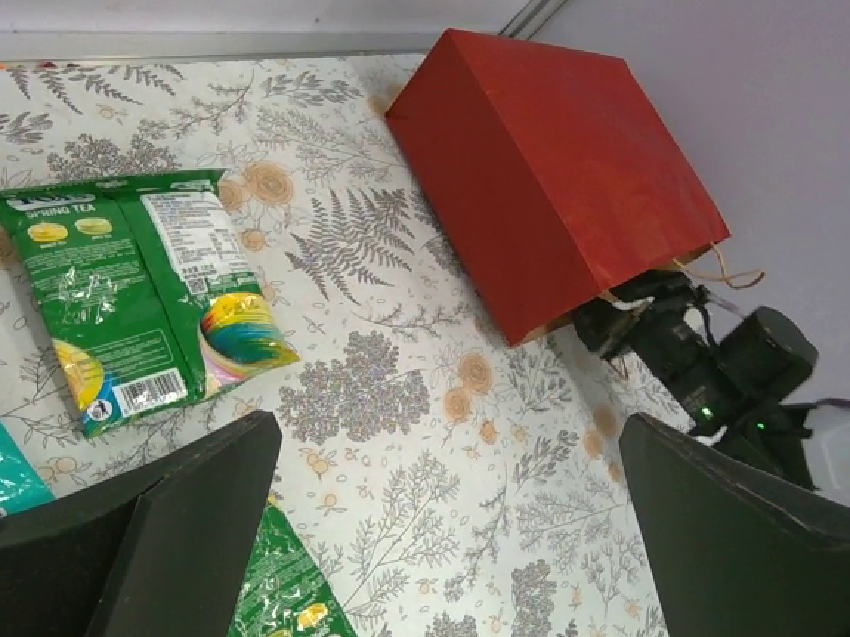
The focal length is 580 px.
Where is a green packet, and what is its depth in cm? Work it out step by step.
Position in the image: (157, 315)
Edges: (101, 179), (191, 403)
Size in pixels = √((191 - 101)² + (403 - 179)²) = 241 px
Actual size ≈ 14.7 cm
Depth = focal length × actual size / size in pixels = 580 × 14.7 / 241 = 35.4 cm
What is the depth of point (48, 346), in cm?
32.2
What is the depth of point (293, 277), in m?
0.441
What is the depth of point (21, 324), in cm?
31.7
